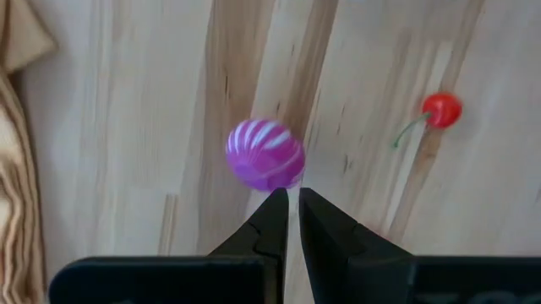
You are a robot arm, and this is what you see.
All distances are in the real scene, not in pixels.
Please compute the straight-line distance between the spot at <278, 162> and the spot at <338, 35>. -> 10.1 centimeters
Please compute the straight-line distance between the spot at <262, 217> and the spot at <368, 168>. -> 15.9 centimeters
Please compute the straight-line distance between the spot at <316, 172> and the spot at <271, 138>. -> 5.9 centimeters
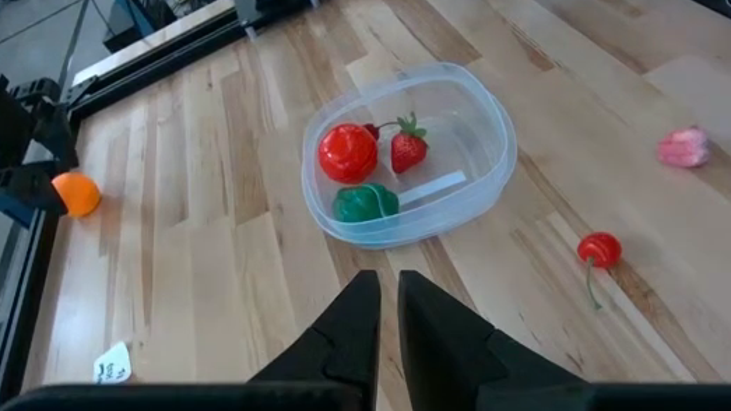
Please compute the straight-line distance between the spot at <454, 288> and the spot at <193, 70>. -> 54.0 centimeters
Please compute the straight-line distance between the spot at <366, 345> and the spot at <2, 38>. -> 523.9 centimeters
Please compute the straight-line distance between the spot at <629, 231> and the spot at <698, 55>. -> 18.9 centimeters
